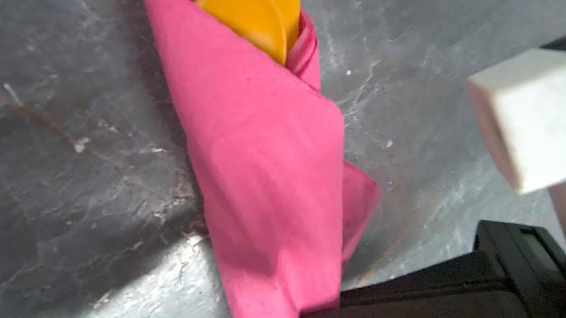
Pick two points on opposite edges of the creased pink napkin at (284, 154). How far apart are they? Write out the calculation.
Physical size ≈ 5.1 cm
Endpoints: (197, 178), (343, 138)
Apparent size = sqrt((343 - 197)^2 + (178 - 138)^2) = 151 px
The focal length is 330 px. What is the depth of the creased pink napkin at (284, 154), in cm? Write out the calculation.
Depth = focal length * physical size / apparent size = 330 * 5.1 / 151 = 11.1 cm
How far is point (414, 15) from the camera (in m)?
0.169
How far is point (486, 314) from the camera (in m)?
0.105
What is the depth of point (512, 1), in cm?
22.3
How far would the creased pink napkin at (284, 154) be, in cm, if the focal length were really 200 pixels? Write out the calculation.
Depth = focal length * physical size / apparent size = 200 * 5.1 / 151 = 6.8 cm
